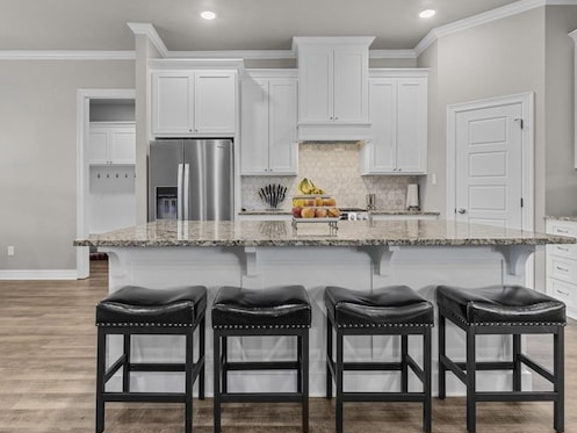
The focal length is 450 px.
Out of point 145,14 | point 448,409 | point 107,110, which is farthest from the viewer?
point 107,110

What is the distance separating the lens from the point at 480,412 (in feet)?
7.24

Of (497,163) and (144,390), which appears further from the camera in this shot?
(497,163)

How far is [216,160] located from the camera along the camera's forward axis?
188 inches

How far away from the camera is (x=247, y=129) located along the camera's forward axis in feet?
17.4

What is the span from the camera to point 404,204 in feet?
18.8

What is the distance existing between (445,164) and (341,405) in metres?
3.69

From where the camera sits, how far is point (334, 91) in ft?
16.8

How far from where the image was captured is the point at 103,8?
4.34 m

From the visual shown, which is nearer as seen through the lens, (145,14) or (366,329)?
(366,329)

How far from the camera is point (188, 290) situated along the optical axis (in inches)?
83.7

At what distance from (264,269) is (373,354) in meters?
0.72

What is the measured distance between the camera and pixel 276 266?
7.71 feet

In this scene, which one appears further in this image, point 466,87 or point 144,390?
point 466,87

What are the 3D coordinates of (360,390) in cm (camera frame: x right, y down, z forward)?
(37, 90, 235)

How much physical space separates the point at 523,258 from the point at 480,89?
2.94 m

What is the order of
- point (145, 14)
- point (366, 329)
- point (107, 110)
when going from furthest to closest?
point (107, 110) → point (145, 14) → point (366, 329)

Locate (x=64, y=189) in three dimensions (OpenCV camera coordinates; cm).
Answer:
(-286, -34, 569)

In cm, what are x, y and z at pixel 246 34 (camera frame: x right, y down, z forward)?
(-46, -201, 501)

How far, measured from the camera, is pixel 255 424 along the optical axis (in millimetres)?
2067

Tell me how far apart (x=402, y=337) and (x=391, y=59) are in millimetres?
4270

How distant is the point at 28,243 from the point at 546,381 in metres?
5.71

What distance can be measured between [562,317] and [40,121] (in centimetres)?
592
